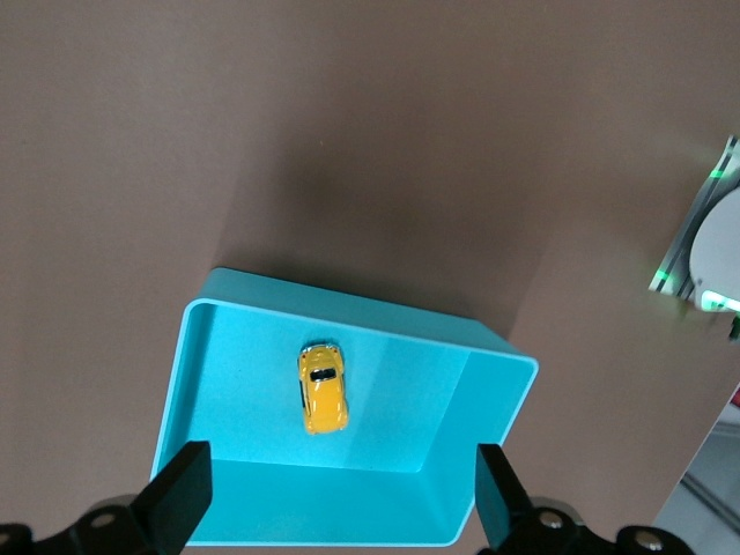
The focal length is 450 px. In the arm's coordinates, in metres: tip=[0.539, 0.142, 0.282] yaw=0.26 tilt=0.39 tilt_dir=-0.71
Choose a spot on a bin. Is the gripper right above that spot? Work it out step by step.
Bin: at (346, 302)
Where the gripper would land: (292, 231)
Error right in the picture: about 0.043 m
Error up in the picture: about -0.063 m
Picture right, in the arm's axes = (cos(yaw), sin(yaw)) = (cos(0.26), sin(0.26)) = (0.966, 0.257)
Picture up, in the arm's axes = (-sin(yaw), cos(yaw)) = (-0.257, 0.966)
Move = error right * picture right + error up * picture up = 0.043 * (0.966, 0.257) + (-0.063) * (-0.257, 0.966) = (0.058, -0.050) m
Target = tip + move = (0.539, 0.142) + (0.058, -0.050) = (0.597, 0.092) m
Distance to move = sqrt(0.058^2 + (-0.050)^2) = 0.077 m
Lined up (within 0.02 m)? 0.077 >= 0.02, so no
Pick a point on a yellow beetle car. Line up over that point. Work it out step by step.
Yellow beetle car: at (323, 387)
Where the gripper would land: (292, 231)
Error right in the picture: about 0.016 m
Error up in the picture: about -0.158 m
Picture right, in the arm's axes = (cos(yaw), sin(yaw)) = (cos(0.26), sin(0.26)) = (0.966, 0.257)
Picture up, in the arm's axes = (-sin(yaw), cos(yaw)) = (-0.257, 0.966)
Move = error right * picture right + error up * picture up = 0.016 * (0.966, 0.257) + (-0.158) * (-0.257, 0.966) = (0.056, -0.149) m
Target = tip + move = (0.539, 0.142) + (0.056, -0.149) = (0.595, -0.007) m
Distance to move = sqrt(0.056^2 + (-0.149)^2) = 0.159 m
Lined up to begin with (within 0.02 m)? 0.159 >= 0.02, so no
